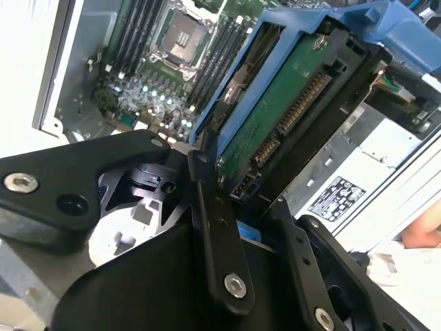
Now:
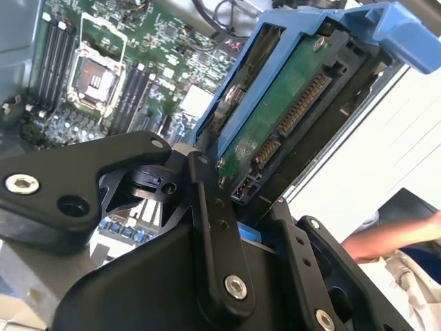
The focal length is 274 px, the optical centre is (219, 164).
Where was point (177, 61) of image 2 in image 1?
hidden
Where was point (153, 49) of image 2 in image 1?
[251, 2]
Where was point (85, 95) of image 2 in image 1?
[168, 55]
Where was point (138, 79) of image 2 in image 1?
[230, 36]
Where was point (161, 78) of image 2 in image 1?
hidden
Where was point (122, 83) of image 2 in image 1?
[211, 40]
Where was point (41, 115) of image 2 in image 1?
[121, 77]
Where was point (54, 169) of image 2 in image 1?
on the gripper
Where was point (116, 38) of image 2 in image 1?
out of view
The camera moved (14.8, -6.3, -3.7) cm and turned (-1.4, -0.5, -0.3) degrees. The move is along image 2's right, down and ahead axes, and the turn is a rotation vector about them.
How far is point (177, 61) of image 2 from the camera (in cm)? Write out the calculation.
In image 1: hidden, so can't triangulate
Depth ≈ 41.6 cm
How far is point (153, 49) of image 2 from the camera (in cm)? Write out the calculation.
In image 1: (251, 2)
Lens distortion: small
With the camera's turn undone = (251, 2) rotated by (1.4, 0.5, 0.3) degrees = (255, -7)
Disparity in x = 255 − 153 = 102 px
Pixels from centre = 255 − 219 = 36 px
Depth = (focal length × move right − pixels from centre × move ahead) / disparity = (274 × 14.8 − 36 × (-3.7)) / 102 = (4055.2 − (-133.2)) / 102 = 4188.4 / 102 = 41.1 cm
